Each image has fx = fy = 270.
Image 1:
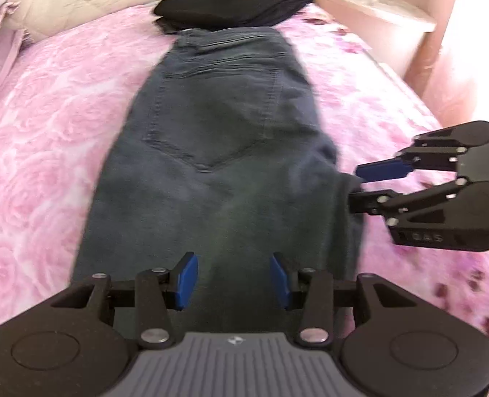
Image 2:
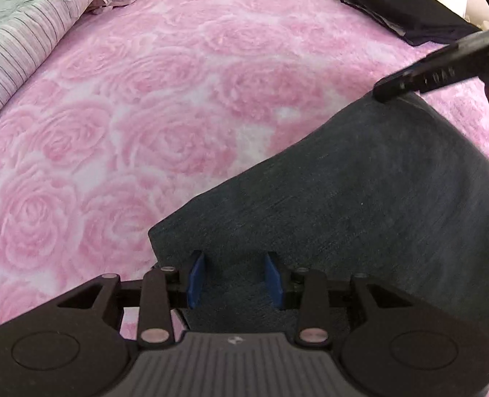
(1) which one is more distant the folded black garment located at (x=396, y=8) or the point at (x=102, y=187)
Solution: The folded black garment located at (x=396, y=8)
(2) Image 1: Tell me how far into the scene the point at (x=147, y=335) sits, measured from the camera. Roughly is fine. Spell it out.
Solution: Six centimetres
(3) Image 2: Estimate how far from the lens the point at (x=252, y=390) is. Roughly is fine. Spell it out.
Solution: Four centimetres
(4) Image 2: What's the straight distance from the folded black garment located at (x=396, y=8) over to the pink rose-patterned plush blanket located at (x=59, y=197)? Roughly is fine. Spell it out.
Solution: Fifty-six centimetres
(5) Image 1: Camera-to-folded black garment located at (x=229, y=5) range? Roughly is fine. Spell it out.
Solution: Forty-two centimetres
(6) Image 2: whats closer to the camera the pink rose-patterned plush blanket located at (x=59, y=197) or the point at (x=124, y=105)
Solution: The pink rose-patterned plush blanket located at (x=59, y=197)
